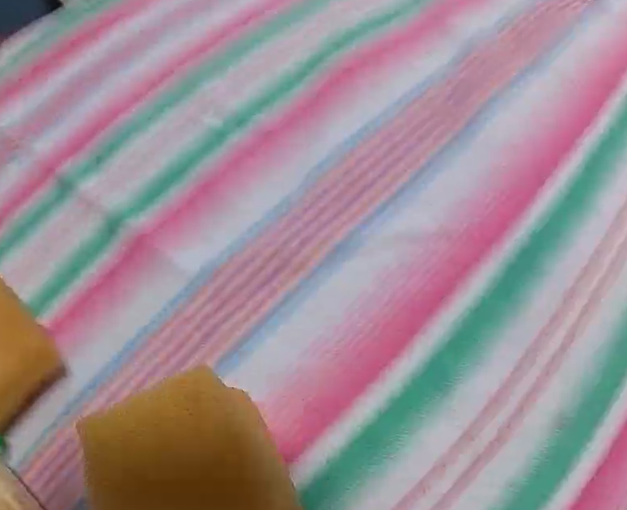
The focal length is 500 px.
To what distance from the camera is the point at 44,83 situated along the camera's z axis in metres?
0.26

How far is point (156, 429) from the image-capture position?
81 mm

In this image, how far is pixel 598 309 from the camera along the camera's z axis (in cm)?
15.5

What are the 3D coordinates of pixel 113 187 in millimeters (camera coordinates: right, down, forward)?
(-86, -33, 208)

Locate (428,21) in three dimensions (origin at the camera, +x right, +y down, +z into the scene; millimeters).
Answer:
(68, -134, 255)

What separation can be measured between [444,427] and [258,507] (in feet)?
0.26

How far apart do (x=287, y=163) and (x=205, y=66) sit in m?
0.09

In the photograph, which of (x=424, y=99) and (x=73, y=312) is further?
(x=424, y=99)

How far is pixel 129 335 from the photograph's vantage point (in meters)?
0.17

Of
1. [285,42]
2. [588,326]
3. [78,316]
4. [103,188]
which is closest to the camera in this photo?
[588,326]

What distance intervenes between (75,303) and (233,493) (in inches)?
5.10

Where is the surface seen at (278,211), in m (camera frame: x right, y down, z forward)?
(-0.013, -0.016, 0.188)

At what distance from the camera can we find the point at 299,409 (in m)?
0.15

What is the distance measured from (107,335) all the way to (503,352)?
13.6 cm

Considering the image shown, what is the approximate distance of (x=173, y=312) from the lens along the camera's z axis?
0.556 feet

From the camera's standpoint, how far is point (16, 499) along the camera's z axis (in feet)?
0.39

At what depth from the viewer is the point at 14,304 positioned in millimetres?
148

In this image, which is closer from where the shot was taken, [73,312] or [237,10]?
[73,312]

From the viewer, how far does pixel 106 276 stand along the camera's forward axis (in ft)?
0.60

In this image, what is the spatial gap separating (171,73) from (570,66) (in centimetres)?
20.9

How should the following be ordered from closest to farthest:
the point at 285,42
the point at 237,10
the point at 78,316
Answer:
the point at 78,316, the point at 285,42, the point at 237,10

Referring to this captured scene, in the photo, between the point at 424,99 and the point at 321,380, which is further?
the point at 424,99

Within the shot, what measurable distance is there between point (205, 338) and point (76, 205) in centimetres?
9.7
